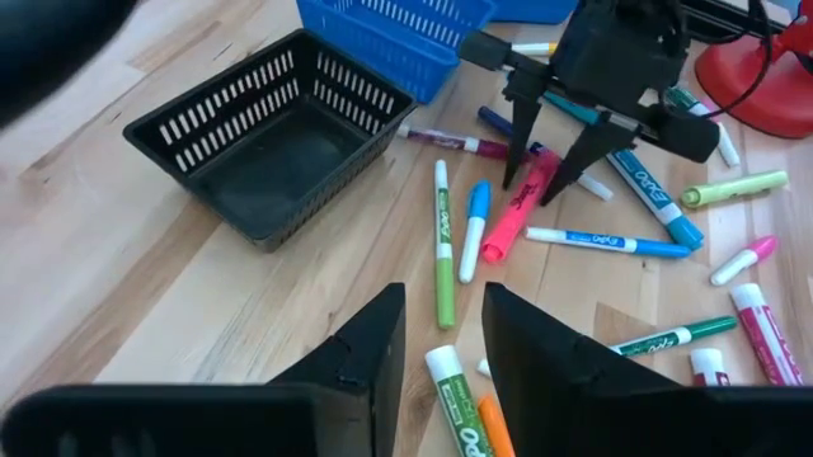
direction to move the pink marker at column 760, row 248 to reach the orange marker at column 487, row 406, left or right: left
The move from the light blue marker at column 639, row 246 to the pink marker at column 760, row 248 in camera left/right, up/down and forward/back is 113 mm right, 2 mm down and 21 mm forward.
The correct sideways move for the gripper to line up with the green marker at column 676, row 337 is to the right.
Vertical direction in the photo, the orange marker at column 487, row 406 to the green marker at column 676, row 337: up.
